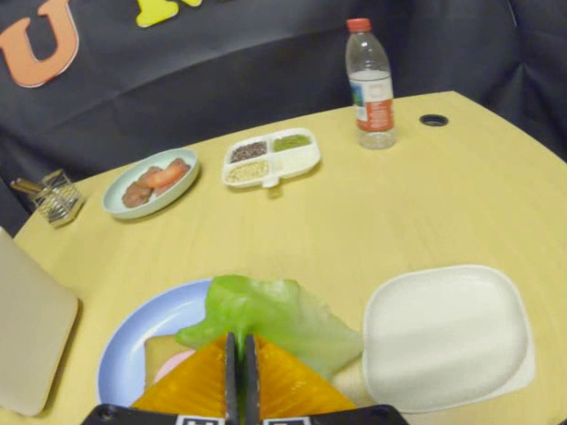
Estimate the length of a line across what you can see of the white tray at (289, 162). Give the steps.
Real span ≈ 16.2 cm
Edge pixels: (222, 170), (319, 149)
Span in pixels = sqrt((319 - 222)^2 + (170 - 149)^2) = 99 px
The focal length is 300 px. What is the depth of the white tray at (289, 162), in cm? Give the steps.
Distance from the camera = focal length * real span / span in pixels = 300 * 16.2 / 99 = 49.1 cm
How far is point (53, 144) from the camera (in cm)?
76.8
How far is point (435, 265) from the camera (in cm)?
23.8
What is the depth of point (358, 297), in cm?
24.1
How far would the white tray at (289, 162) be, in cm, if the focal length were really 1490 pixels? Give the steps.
Distance from the camera = focal length * real span / span in pixels = 1490 * 16.2 / 99 = 243.8 cm
